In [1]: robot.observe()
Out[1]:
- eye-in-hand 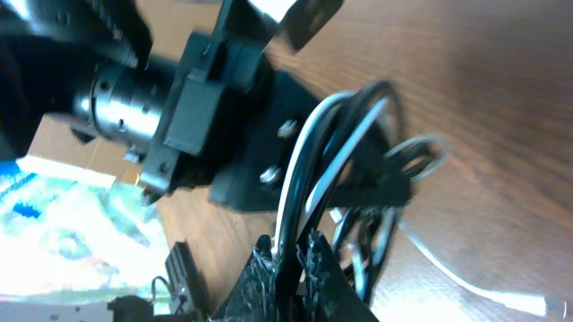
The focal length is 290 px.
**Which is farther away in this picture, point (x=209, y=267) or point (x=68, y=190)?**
point (x=68, y=190)

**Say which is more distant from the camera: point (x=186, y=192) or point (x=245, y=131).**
point (x=186, y=192)

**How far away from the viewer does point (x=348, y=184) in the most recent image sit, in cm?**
approx. 12.7 cm

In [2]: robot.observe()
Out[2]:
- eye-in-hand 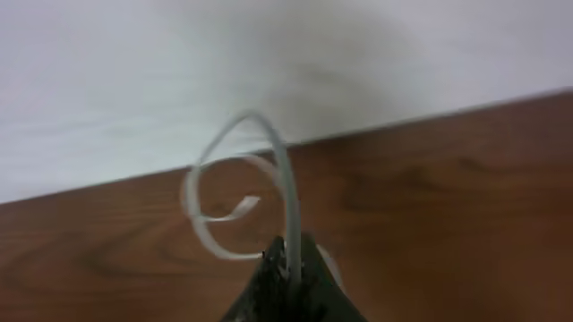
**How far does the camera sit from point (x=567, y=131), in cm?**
approx. 38.9 cm

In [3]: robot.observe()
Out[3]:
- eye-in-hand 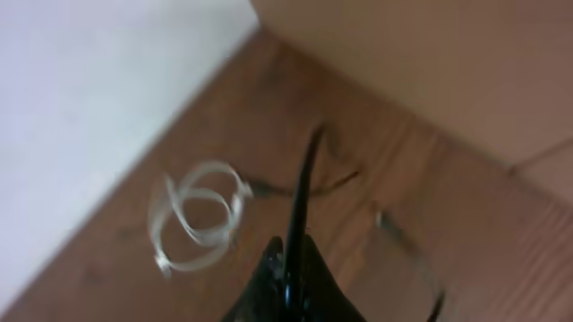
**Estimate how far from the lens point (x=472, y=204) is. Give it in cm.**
approx. 31.9 cm

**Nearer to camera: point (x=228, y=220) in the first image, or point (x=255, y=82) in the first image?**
point (x=255, y=82) in the first image

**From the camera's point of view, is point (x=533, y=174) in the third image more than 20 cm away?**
yes

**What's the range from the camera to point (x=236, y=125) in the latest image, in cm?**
approx. 41.5 cm

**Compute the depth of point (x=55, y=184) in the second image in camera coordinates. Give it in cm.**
approx. 38.3 cm

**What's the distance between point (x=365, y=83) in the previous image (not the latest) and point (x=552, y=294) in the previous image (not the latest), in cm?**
approx. 31.0 cm

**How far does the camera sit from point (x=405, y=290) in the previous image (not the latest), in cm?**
approx. 33.1 cm

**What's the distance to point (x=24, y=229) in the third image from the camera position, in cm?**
approx. 39.9 cm

